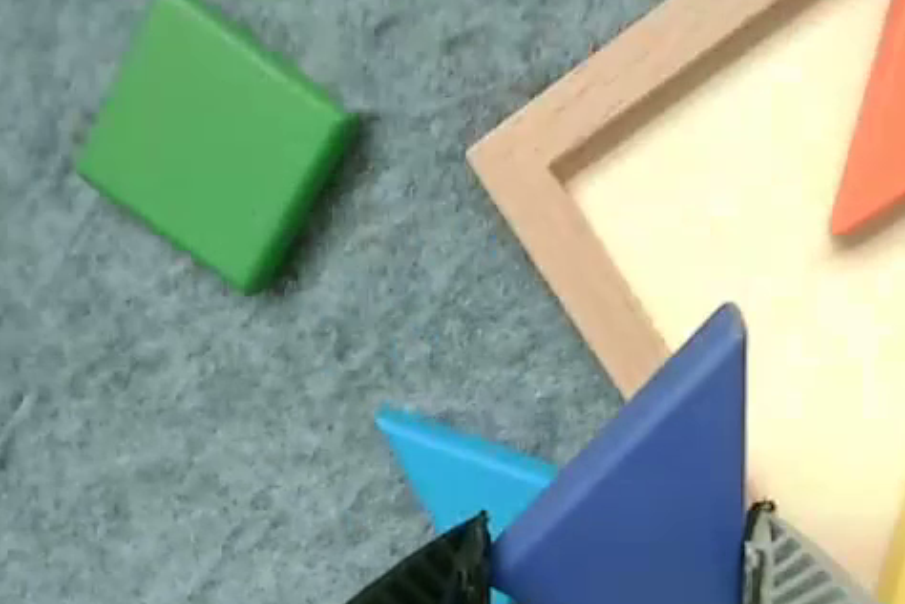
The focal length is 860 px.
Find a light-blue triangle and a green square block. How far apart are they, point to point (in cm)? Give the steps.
Light-blue triangle: pixel (463, 474), depth ≈ 15.5 cm
Green square block: pixel (216, 142), depth ≈ 14.2 cm
Difference across the image ≈ 6.8 cm
Depth difference = 15.5 - 14.2 = 1.3 cm
Total distance = √(difference across the image² + depth difference²) = √(6.8² + 1.3²) = 6.9 cm
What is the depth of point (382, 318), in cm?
15.8
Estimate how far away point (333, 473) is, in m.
0.168
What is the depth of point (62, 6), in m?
0.148
